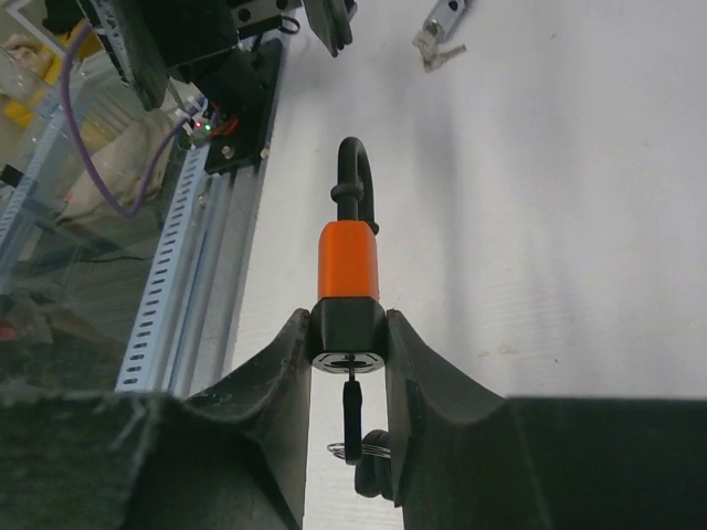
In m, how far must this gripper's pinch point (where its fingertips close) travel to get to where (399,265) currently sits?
0.164

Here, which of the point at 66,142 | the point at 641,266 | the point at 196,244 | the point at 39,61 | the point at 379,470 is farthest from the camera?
the point at 39,61

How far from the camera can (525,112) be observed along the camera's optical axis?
32.5 centimetres

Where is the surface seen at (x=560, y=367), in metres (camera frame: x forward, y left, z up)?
(0.235, -0.113, -0.055)

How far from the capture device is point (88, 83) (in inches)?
30.41

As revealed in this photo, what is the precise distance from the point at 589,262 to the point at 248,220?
0.287 metres

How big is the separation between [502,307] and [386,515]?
0.451 feet

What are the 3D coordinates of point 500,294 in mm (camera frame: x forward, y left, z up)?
(268, -91, -16)

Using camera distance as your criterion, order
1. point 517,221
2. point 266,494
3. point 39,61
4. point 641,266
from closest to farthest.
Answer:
1. point 266,494
2. point 641,266
3. point 517,221
4. point 39,61

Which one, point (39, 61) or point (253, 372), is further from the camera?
point (39, 61)

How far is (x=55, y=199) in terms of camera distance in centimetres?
68.7

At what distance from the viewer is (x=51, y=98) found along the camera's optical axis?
76.7 cm

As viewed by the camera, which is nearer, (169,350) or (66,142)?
(169,350)

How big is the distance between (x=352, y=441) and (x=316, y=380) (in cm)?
17.4

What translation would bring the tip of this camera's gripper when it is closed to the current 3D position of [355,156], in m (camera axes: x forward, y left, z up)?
(0.004, -0.001, 0.057)

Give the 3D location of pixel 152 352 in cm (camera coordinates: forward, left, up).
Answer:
(37.6, 17.8, -7.5)

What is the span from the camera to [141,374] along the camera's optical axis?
0.369 meters

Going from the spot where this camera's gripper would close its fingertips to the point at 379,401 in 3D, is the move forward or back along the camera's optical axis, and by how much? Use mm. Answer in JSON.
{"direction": "forward", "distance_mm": 120}

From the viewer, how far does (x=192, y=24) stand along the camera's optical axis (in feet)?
0.669

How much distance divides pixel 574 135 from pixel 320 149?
8.44 inches

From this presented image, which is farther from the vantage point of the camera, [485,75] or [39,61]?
[39,61]

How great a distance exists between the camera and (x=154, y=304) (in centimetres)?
40.5

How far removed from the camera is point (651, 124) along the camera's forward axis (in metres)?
0.278

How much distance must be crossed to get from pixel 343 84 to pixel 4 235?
54.6 cm

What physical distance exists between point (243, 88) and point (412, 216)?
26.1 centimetres

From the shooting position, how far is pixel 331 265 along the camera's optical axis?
5.02 inches

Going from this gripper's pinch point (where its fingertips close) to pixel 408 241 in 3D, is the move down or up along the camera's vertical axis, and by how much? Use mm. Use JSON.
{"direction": "up", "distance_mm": 37}
